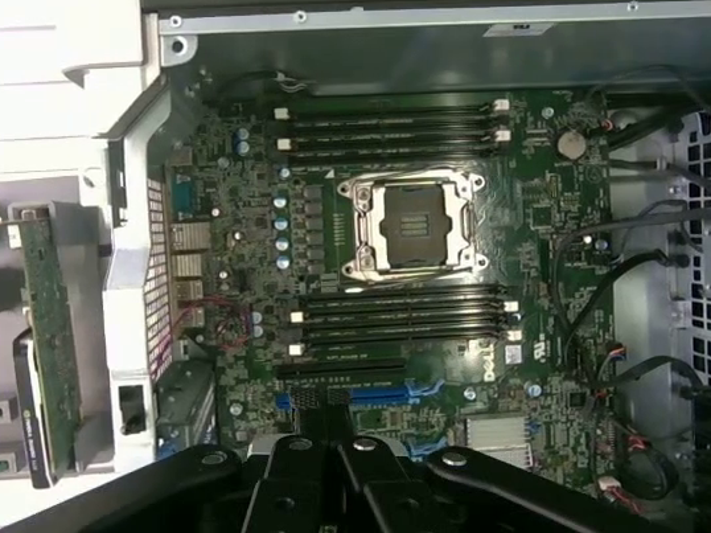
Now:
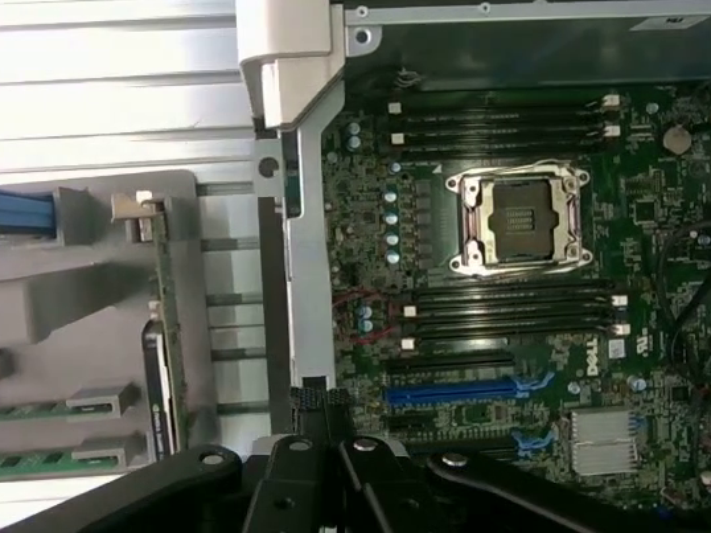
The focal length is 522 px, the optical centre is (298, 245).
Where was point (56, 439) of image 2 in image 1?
out of view
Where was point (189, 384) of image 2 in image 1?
[84, 388]
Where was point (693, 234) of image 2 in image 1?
[587, 239]
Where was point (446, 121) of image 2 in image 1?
[337, 126]
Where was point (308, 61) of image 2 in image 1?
[124, 71]
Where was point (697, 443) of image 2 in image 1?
[594, 449]
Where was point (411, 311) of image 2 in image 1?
[298, 317]
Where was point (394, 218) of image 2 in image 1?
[284, 224]
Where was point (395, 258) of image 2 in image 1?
[285, 263]
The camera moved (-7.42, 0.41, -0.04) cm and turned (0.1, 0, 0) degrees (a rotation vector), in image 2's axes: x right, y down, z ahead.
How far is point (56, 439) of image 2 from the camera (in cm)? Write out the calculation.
Same point in image 1: out of view, so can't triangulate
Depth: about 36.5 cm
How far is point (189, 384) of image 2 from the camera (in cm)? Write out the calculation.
Same point in image 1: (84, 388)
Lens distortion: small
Corrected for the turn = (84, 388) rotated by (-0.1, 0, 0) degrees = (84, 389)
Shift in x = 84 - 189 = -105 px
Pixels from centre = 84 - 298 = -214 px
Depth = (focal length * move right - pixels from centre * move ahead) / shift = (522 * (-7.42) - (-214) * (-0.04)) / (-105) = (-3873.24 - 8.56) / (-105) = -3881.8 / (-105) = 37.0 cm
